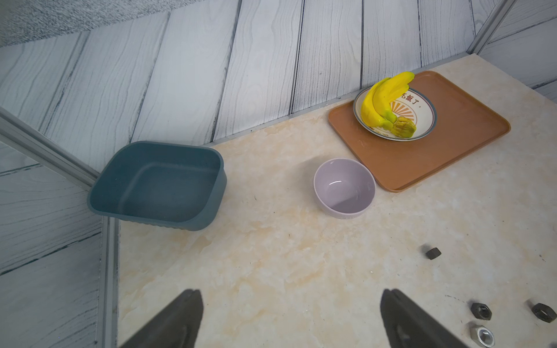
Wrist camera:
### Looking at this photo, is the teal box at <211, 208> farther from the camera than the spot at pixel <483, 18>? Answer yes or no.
no

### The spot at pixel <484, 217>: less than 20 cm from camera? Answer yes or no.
no

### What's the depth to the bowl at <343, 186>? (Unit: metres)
It's about 0.398 m away.

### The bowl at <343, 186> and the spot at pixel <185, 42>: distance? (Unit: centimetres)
The distance is about 38.7 cm.

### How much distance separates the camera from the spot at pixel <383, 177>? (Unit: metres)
It's about 0.425 m away.

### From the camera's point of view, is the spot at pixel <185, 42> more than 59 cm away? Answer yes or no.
no

